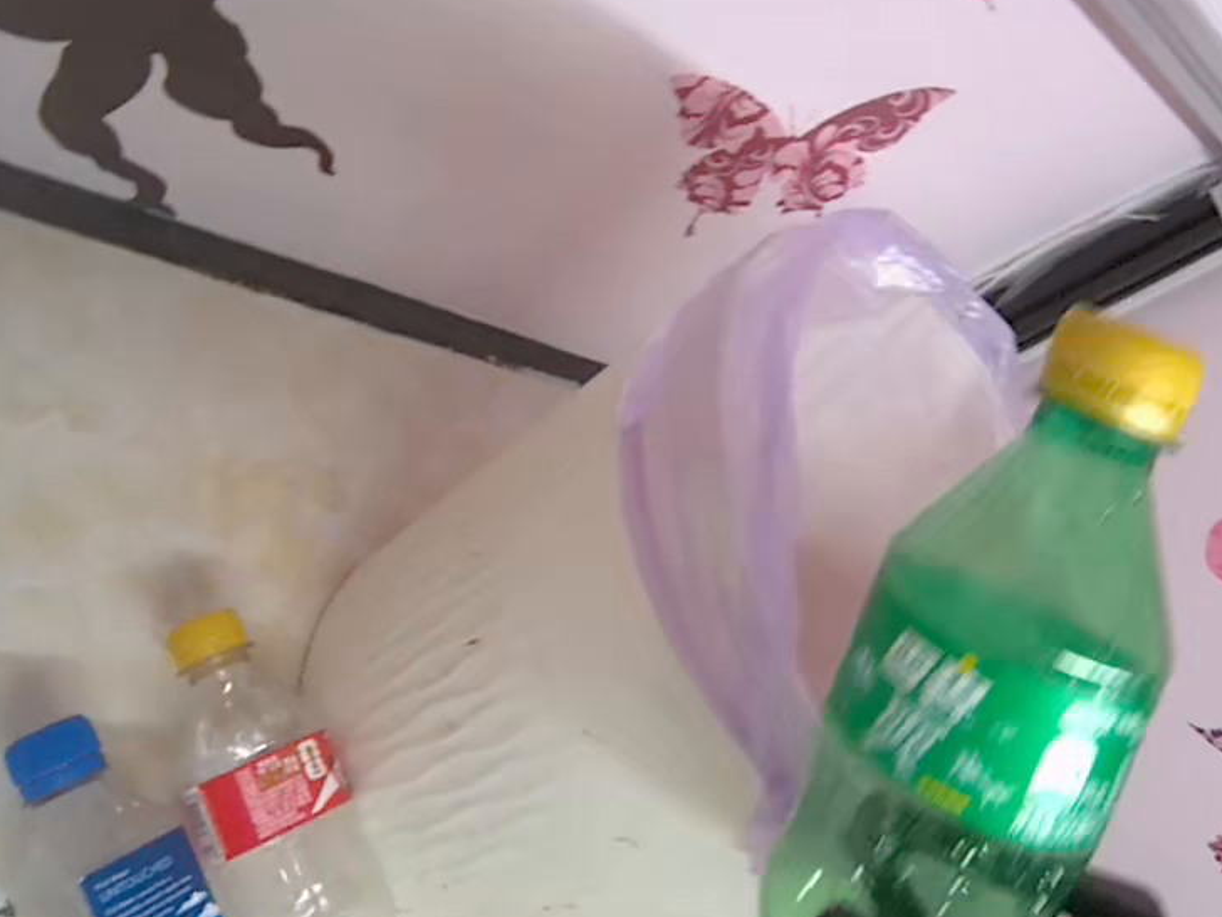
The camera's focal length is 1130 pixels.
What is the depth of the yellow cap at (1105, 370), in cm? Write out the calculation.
Actual size: about 2.9 cm
Edge pixels: (1050, 348), (1193, 405)
Size in pixels = sqrt((1193 - 1050)^2 + (405 - 348)^2) = 154 px
Depth = focal length * actual size / size in pixels = 1130 * 2.9 / 154 = 21.3 cm
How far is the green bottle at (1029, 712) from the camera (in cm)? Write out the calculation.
Actual size: about 5.7 cm
Edge pixels: (852, 641), (1132, 754)
Size in pixels = sqrt((1132 - 852)^2 + (754 - 641)^2) = 302 px
Depth = focal length * actual size / size in pixels = 1130 * 5.7 / 302 = 21.3 cm
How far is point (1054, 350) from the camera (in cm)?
22.3
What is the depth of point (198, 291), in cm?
57.9
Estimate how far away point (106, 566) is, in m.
0.497
